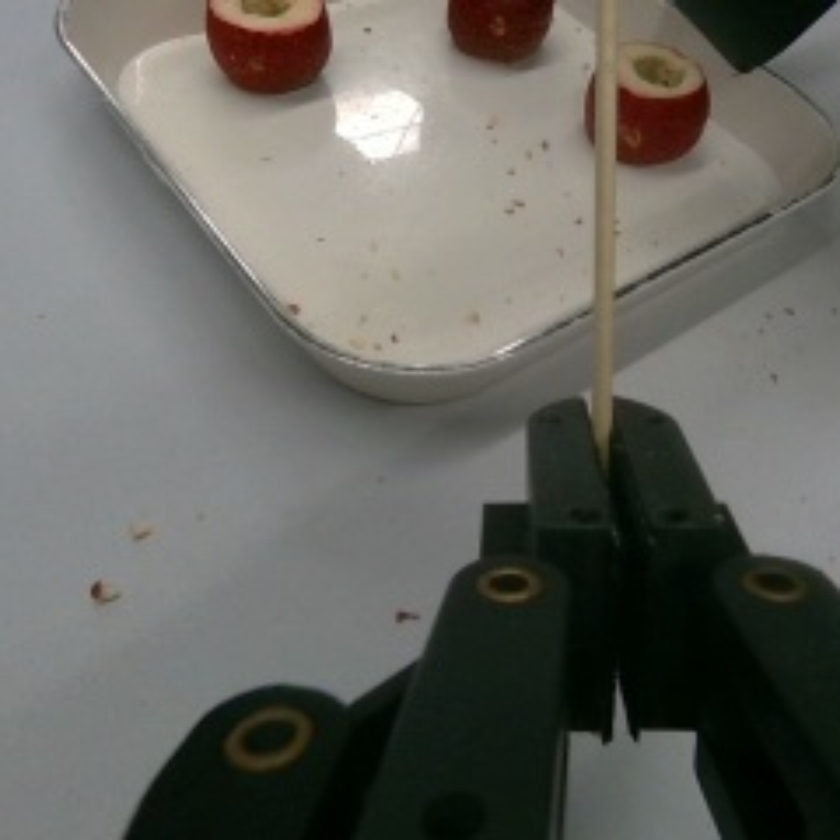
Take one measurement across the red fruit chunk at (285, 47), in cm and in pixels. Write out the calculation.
Real size ≈ 2.8 cm
Edge pixels: (211, 47), (330, 47)
Size in pixels = 330 - 211 = 119 px
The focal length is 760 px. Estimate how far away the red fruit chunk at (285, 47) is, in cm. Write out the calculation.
Depth = focal length * real size / size in pixels = 760 * 2.8 / 119 = 17.9 cm
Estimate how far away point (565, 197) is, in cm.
18.4
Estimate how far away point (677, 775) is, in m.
0.11
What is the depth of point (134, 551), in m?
0.12
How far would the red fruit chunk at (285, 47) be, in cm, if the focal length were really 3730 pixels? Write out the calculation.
Depth = focal length * real size / size in pixels = 3730 * 2.8 / 119 = 87.8 cm
